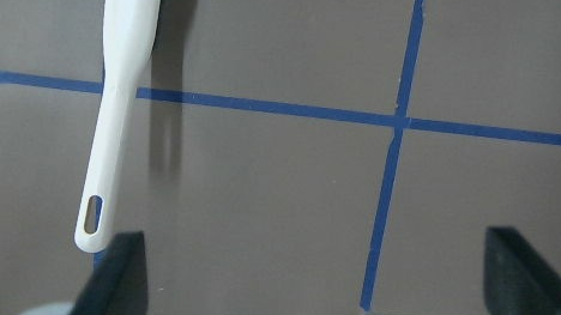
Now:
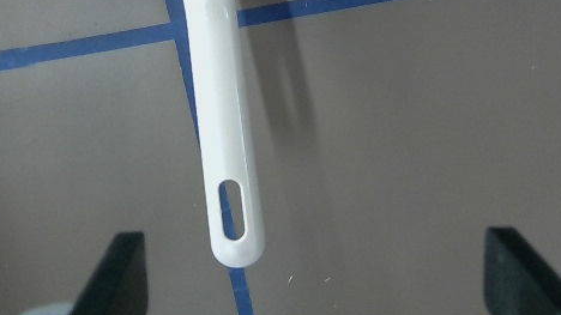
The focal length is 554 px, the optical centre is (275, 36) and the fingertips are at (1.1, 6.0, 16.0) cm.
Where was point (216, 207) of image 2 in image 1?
[84, 210]
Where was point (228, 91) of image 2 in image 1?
[114, 141]
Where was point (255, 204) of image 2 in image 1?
[109, 216]
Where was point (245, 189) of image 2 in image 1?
[105, 205]
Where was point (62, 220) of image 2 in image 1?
out of view
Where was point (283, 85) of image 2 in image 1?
[165, 144]
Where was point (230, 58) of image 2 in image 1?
[122, 122]
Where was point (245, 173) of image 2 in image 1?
[108, 195]
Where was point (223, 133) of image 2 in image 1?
[103, 166]
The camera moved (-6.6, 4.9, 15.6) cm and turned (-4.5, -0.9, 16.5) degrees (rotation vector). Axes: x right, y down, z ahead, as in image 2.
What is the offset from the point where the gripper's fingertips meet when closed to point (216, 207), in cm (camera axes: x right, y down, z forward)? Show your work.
Same point in image 1: (84, 210)
Lens distortion: small
Without the rotation = (84, 210) rotated by (4.5, 0.9, -16.5) degrees = (147, 207)
Parallax in x = 147 - 216 = -69 px
Pixels from centre = 147 - 275 = -128 px
Depth = (focal length · move right - pixels from centre · move ahead) / parallax = (554 · (-6.6) - (-128) · 15.6) / (-69) = (-3656.4 - (-1996.8)) / (-69) = -1659.6 / (-69) = 24.1 cm
Right of the camera = (x - centre x) · depth / focal length = (216 - 275) · 24.1 / 554 = -2.6 cm
Down from the camera = (y - centre y) · depth / focal length = (207 - 36) · 24.1 / 554 = 7.4 cm
Offset = (right, down, depth) - fingertips = (-2.6, 7.4, 24.1) - (1.1, 6.0, 16.0) = (-3.7, 1.4, 8.1) cm
Between the fingers? no
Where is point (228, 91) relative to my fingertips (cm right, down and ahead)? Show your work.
Same point in image 1: (114, 141)
Lens distortion: small
Without the rotation = (114, 141) rotated by (4.5, 0.9, -16.5) degrees = (155, 136)
Parallax in x = 155 - 228 = -73 px
Pixels from centre = 155 - 275 = -120 px
Depth = (focal length · move right - pixels from centre · move ahead) / parallax = (554 · (-6.6) - (-120) · 15.6) / (-73) = (-3656.4 - (-1872)) / (-73) = -1784.4 / (-73) = 24.4 cm
Right of the camera = (x - centre x) · depth / focal length = (228 - 275) · 24.4 / 554 = -2.1 cm
Down from the camera = (y - centre y) · depth / focal length = (91 - 36) · 24.4 / 554 = 2.4 cm
Offset = (right, down, depth) - fingertips = (-2.1, 2.4, 24.4) - (1.1, 6.0, 16.0) = (-3.2, -3.6, 8.4) cm
Between the fingers? no
